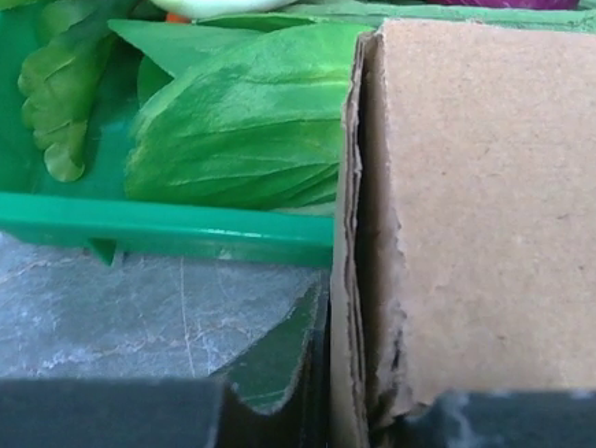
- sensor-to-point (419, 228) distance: 7.4 cm.
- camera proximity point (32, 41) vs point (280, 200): Point (280, 200).
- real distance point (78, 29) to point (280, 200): 11.1 cm.
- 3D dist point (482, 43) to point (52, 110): 21.5 cm.
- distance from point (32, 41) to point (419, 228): 24.3 cm.
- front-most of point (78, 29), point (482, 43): Point (482, 43).
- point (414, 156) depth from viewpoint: 8.0 cm.
